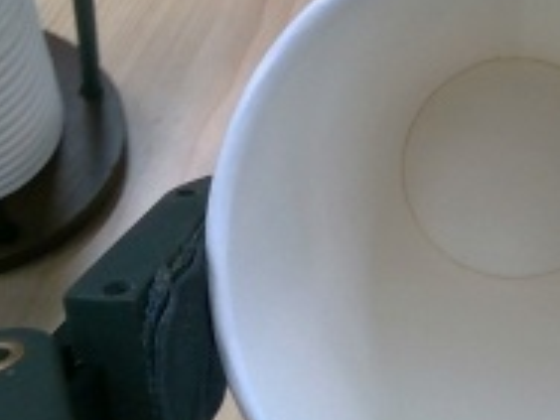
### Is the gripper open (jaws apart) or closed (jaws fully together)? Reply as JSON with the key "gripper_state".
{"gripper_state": "open"}

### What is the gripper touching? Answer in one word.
Cup

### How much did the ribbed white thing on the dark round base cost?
I can't tell its price from the photo.

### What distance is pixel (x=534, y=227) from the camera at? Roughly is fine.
0.11 m

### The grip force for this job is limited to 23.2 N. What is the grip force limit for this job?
The grip force limit is 23.2 N.

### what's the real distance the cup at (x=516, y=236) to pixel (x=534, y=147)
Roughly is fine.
0.02 m

